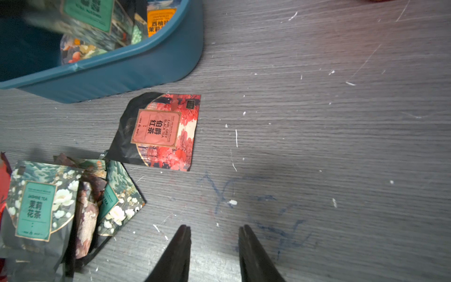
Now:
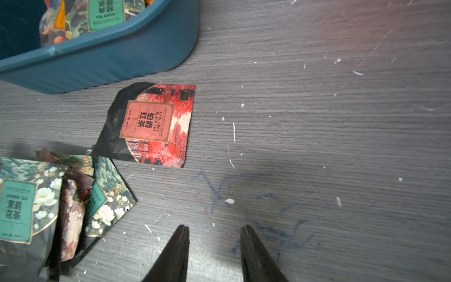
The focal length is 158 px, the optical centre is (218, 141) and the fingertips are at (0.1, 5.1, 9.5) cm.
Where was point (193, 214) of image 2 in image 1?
[198, 214]
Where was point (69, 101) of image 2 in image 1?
[84, 109]
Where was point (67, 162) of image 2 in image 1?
[82, 166]
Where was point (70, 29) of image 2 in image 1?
[84, 44]
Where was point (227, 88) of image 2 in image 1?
[230, 97]
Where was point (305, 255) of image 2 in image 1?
[303, 253]
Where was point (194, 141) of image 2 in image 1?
[199, 147]
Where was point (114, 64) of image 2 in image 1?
[127, 77]
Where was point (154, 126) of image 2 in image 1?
[163, 133]
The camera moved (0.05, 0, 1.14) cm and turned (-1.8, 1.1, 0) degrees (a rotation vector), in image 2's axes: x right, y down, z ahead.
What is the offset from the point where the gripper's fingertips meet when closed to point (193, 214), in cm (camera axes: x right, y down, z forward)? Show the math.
Match in image 1: (198, 214)
Lens distortion: small
With the camera's turn undone = (198, 214) rotated by (1.8, -1.1, 0) degrees = (195, 208)
Disparity in y = 208 - 214 = -6 px, too small to triangulate
Depth ≈ 13.8 cm
Right of the camera ≈ -2.2 cm
Down from the camera ≈ 5.9 cm
Offset = (right, down, depth) - fingertips = (-2.2, 5.9, 13.8) - (0.1, 5.1, 9.5) = (-2.3, 0.8, 4.3) cm
Between the fingers? no
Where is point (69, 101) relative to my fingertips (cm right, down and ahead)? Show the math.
Match in image 1: (84, 109)
Lens distortion: small
With the camera's turn undone = (84, 109) rotated by (1.8, -1.1, 0) degrees = (78, 103)
Disparity in x = 78 - 69 = 9 px, too small to triangulate
Depth ≈ 19.6 cm
Right of the camera ≈ -18.5 cm
Down from the camera ≈ -4.7 cm
Offset = (right, down, depth) - fingertips = (-18.5, -4.7, 19.6) - (0.1, 5.1, 9.5) = (-18.6, -9.8, 10.1) cm
Between the fingers? no
